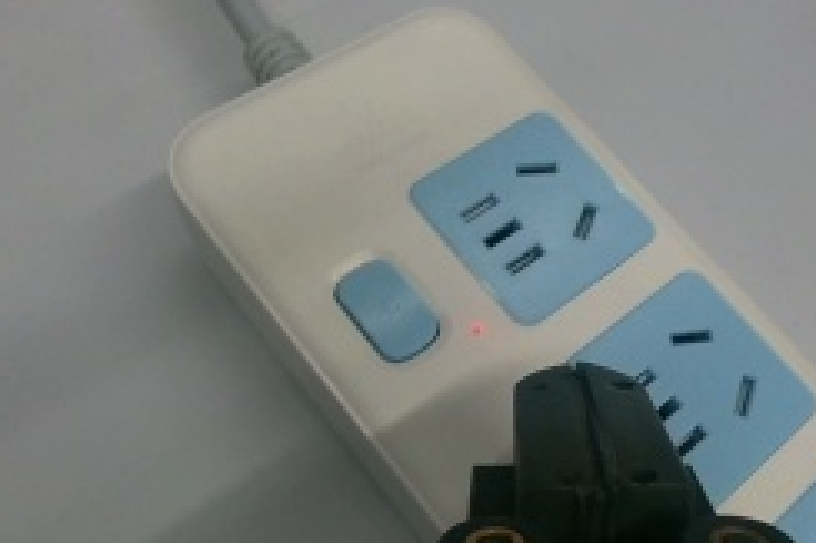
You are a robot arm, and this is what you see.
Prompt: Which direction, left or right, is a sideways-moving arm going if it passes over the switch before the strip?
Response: Right

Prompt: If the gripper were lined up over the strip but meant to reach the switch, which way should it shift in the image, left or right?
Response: Left

